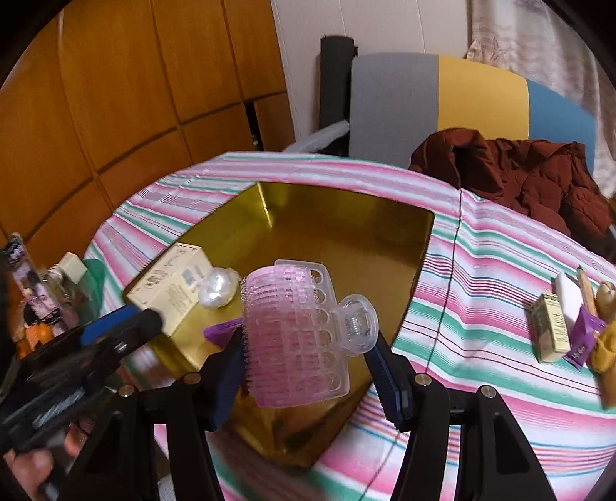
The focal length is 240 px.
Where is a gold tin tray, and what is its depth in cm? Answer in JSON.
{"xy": [346, 215], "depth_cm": 30.9}
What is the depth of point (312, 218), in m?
0.34
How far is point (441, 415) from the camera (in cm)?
5.5
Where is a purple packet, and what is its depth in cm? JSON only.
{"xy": [219, 329], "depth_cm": 18.3}
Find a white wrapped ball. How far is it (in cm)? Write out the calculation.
Position in the image: (217, 287)
Opposite edges: (208, 308), (228, 268)
Size in the image = √((228 − 208)² + (308 − 268)²) = 45 px
True size ≈ 4.3 cm
Distance from the camera = focal length × true size / size in the image = 240 × 4.3 / 45 = 22.9 cm
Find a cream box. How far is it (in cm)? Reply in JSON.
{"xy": [169, 285], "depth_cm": 21.6}
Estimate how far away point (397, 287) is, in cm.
23.3
